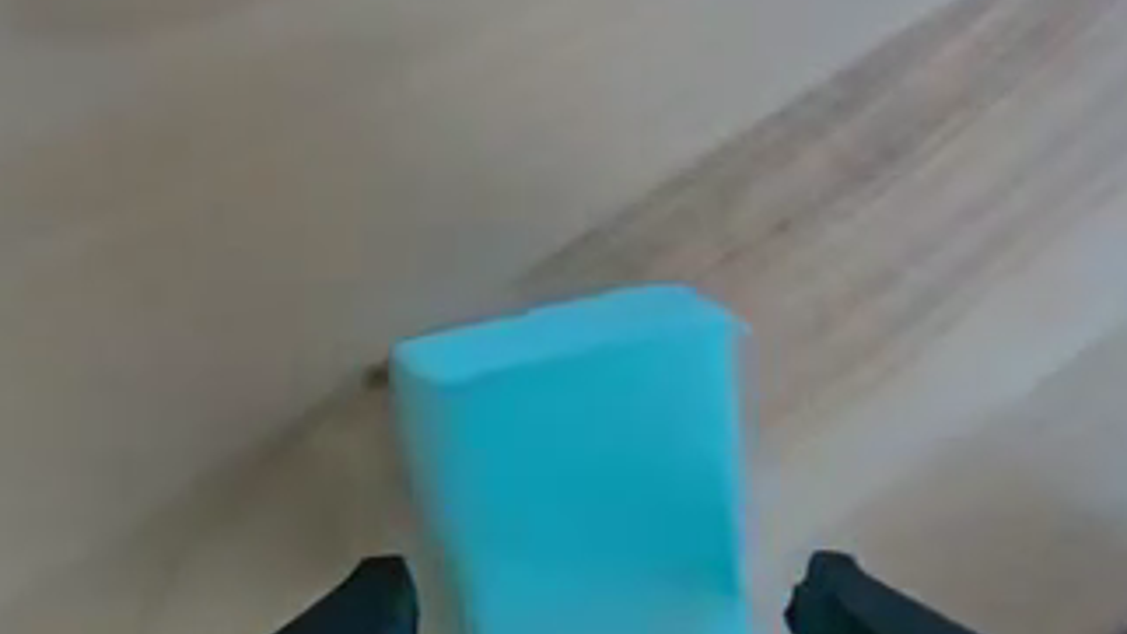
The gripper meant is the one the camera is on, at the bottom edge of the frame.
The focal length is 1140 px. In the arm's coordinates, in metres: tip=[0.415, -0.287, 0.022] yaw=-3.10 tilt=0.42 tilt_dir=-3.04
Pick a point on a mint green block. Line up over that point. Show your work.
Mint green block: at (575, 583)
Where the gripper would land: (585, 614)
Gap right in the image ≈ -0.002 m
Gap up in the image ≈ 0.004 m
Image right, in the arm's axes = (cos(yaw), sin(yaw)) = (cos(-3.10), sin(-3.10)) = (-0.999, -0.042)
Image up, in the arm's axes = (-sin(yaw), cos(yaw)) = (0.042, -0.999)
Move = gap right × image right + gap up × image up = -0.002 × (-0.999, -0.042) + 0.004 × (0.042, -0.999) = (0.002, -0.004) m
New position = tip + move = (0.415, -0.287) + (0.002, -0.004) = (0.417, -0.291) m
Length of the move = √(0.002² + (-0.004)²) = 0.004 m
Lined up before moving (within 0.02 m)? 0.004 < 0.02, so yes
